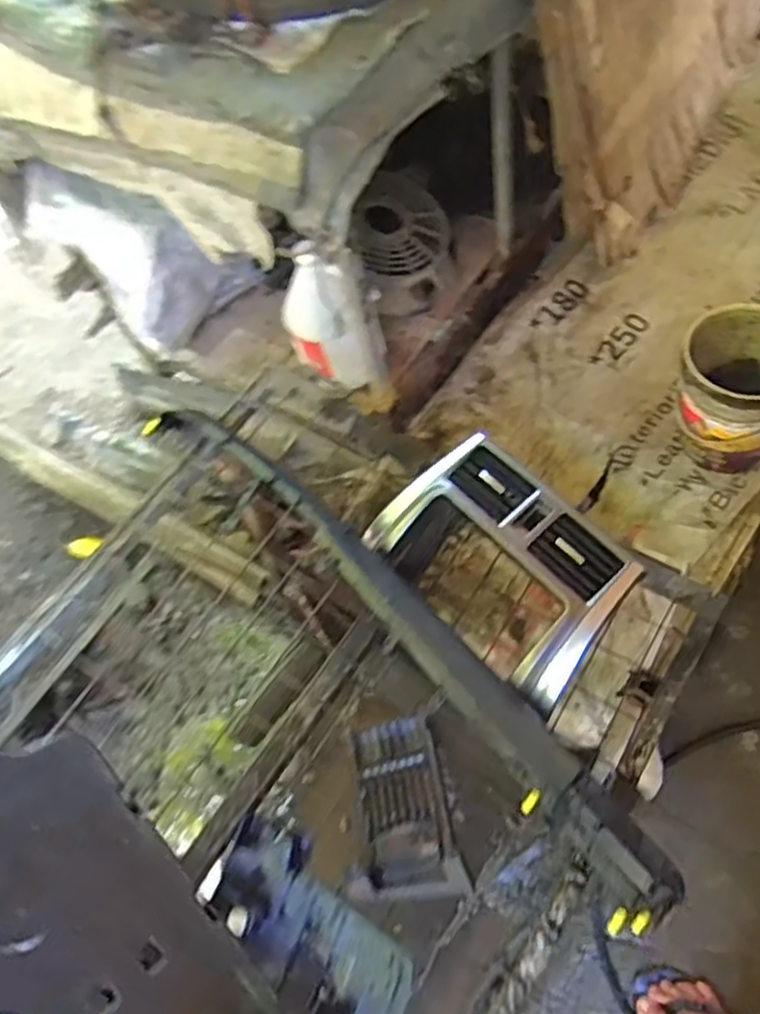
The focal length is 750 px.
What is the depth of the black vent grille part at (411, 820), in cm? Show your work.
Endpoints: (405, 717), (416, 901)
Physical span ≈ 19.3 cm
Apparent span = √((416 − 405)² + (901 − 717)²) = 184 px
Depth = focal length × physical span ÷ apparent span = 750 × 19.3 ÷ 184 = 78.7 cm
